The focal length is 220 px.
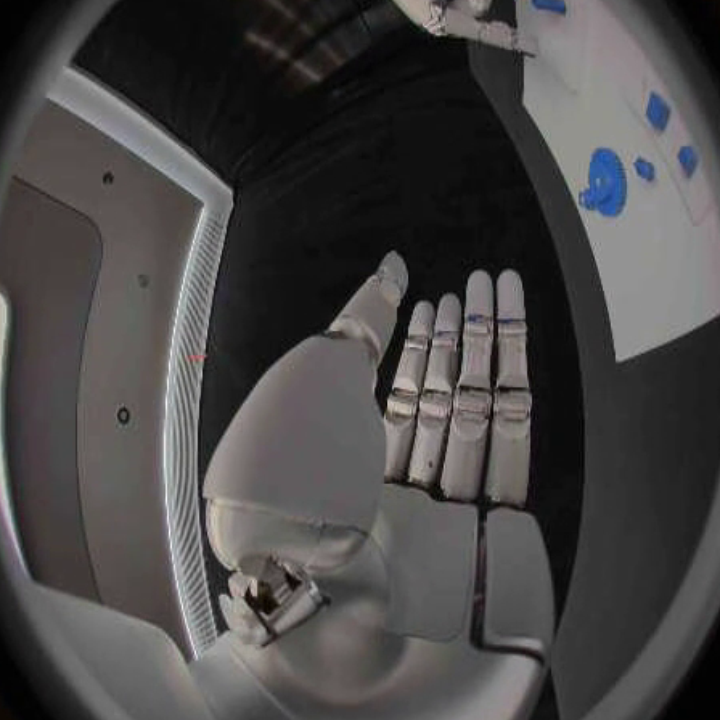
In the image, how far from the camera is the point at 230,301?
1.268m

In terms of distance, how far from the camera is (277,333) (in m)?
1.008

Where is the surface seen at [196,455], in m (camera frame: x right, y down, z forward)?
(-1.189, 0.561, 1.295)

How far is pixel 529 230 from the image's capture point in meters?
0.532

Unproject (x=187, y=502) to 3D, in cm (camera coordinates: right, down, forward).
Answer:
(-125.0, 82.8, 118.4)

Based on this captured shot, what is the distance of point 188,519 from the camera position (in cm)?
117.2

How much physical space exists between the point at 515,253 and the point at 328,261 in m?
0.716

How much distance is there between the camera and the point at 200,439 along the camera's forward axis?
4.310 feet

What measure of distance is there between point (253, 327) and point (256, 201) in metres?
0.786

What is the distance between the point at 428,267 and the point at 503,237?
0.270 m

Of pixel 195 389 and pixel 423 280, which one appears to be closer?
pixel 423 280

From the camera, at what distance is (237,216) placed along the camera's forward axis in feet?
4.654

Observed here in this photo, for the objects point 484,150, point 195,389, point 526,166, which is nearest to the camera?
point 526,166

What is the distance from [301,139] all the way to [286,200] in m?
0.429

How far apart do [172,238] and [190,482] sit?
138.7 cm

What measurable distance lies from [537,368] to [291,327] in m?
0.944

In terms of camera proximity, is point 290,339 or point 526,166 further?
point 290,339

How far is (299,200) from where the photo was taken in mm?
1058

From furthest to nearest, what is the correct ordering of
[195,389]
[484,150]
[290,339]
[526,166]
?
[195,389]
[290,339]
[484,150]
[526,166]

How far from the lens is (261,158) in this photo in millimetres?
1303

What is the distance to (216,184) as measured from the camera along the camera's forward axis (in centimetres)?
133.2

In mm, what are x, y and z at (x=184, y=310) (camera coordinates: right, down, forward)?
(-1219, -270, 1229)

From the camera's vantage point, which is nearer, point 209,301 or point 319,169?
point 319,169
